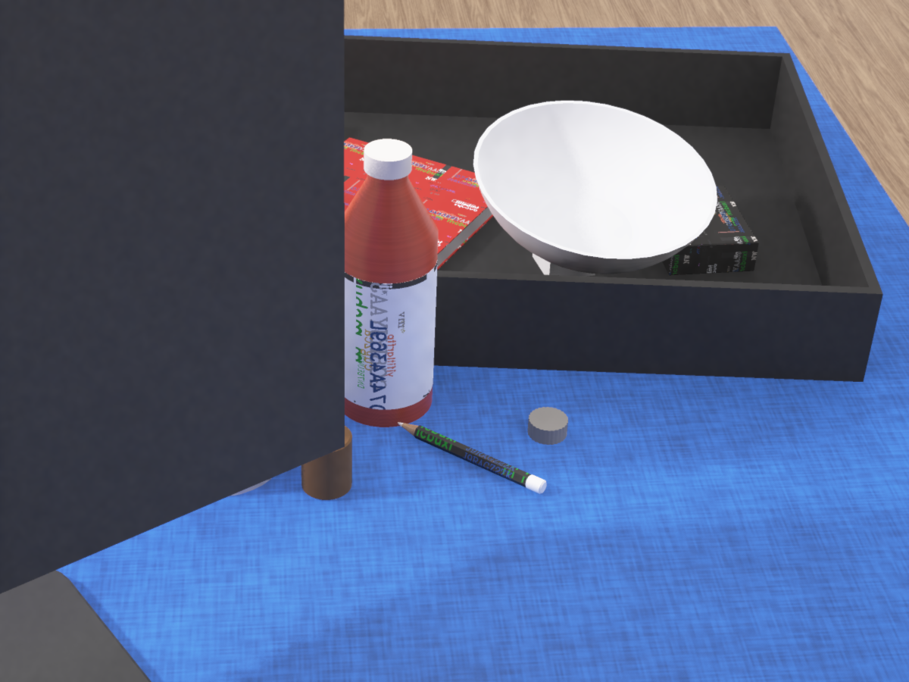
Seen from the camera, pixel 13,664 lies at a depth of 87.1cm.
Along the camera's viewing axis, the bowl at 593,186 is 124.9cm out.
The cap at 548,426 is at a depth of 106.3cm.
The pencil at 476,458 appears at a camera distance of 103.9cm.
The depth of the bottle at 388,292 is 101.4cm.
